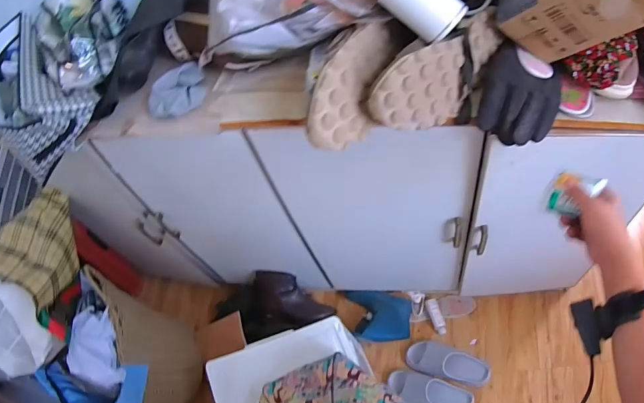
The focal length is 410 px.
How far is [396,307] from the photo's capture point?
123.5 centimetres

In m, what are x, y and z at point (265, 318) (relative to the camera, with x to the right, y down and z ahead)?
(-0.181, 0.345, 1.192)

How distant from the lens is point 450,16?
50.0cm

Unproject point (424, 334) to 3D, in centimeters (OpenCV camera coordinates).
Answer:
(30.6, 42.2, 121.3)

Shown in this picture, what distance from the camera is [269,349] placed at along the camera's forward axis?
0.994 metres

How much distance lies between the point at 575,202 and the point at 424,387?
0.840m

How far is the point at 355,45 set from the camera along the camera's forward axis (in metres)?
0.530

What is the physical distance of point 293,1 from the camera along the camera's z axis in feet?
1.755

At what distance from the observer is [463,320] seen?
1.211 metres

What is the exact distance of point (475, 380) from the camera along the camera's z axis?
1.079m

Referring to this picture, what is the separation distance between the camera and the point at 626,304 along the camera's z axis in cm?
33.7

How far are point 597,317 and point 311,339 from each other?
72.6cm

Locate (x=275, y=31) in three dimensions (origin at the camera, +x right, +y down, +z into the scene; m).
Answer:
(-0.082, -0.254, 0.587)

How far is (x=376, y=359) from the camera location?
122.4cm
